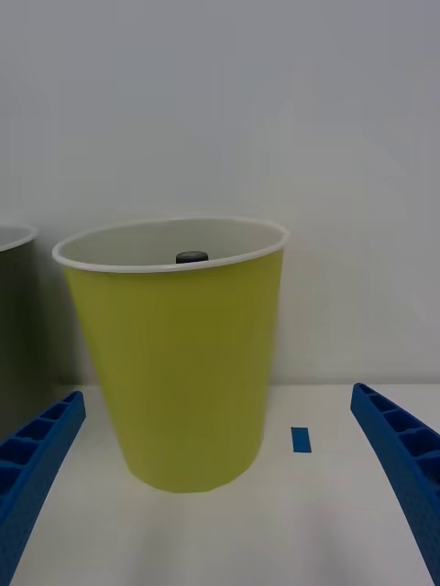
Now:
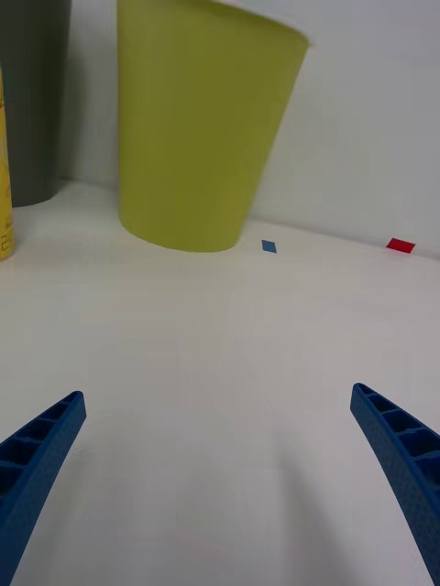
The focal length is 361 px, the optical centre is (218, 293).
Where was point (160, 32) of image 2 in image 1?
[101, 303]
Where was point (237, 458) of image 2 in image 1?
out of view
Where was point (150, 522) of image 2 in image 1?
out of view
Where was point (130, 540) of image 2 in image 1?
out of view
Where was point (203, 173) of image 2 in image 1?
[191, 419]
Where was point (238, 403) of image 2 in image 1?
out of view
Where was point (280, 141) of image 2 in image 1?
[287, 302]
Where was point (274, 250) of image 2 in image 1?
[307, 445]
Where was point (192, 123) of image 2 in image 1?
[163, 377]
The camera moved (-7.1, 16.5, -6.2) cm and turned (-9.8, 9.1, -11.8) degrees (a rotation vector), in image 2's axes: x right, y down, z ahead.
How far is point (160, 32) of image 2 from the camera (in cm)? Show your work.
In image 1: (101, 303)
Lens distortion: too large to triangulate
Estimated depth ≈ 30.2 cm
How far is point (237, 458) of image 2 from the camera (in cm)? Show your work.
In image 1: out of view, so can't triangulate
Estimated depth ≈ 20.0 cm
